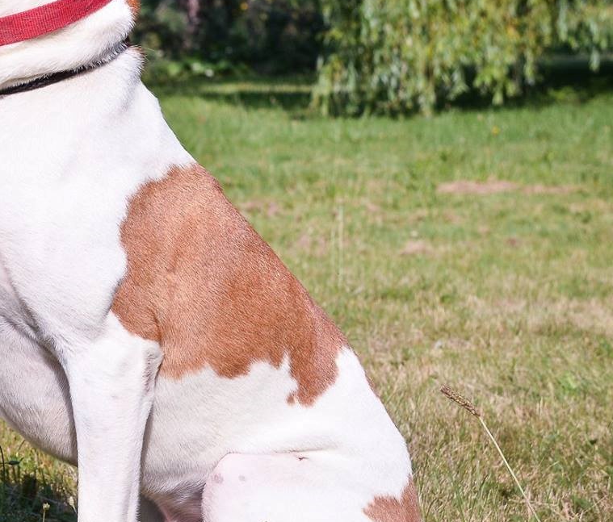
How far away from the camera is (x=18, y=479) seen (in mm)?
3632

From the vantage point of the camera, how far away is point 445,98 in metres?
17.4

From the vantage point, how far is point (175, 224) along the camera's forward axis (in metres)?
2.57

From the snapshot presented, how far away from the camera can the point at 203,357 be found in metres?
2.59

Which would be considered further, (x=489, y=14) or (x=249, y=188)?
(x=489, y=14)

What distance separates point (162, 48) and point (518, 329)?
22099mm

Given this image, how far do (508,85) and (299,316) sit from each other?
13.1m

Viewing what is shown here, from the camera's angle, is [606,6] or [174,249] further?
[606,6]

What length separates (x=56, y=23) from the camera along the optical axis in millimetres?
2515

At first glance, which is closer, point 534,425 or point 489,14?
point 534,425

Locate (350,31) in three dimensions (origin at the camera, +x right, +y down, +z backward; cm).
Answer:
(55, -291, -1503)

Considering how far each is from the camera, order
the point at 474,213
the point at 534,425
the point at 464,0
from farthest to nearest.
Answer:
1. the point at 464,0
2. the point at 474,213
3. the point at 534,425

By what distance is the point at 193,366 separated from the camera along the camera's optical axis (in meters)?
2.58

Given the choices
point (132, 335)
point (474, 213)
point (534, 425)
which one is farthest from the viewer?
point (474, 213)

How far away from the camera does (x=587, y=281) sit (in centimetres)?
708

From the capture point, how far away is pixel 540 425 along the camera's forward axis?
451cm

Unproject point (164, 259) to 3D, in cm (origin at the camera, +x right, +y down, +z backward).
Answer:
(-31, 0, -253)

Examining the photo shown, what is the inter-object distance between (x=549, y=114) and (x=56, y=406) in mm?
14100

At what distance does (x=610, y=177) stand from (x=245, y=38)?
1834 cm

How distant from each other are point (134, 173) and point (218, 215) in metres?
0.26

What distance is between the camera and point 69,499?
11.7 ft

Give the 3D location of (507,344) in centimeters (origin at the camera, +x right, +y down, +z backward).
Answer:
(92, 38, -561)

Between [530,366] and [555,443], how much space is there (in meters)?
0.97
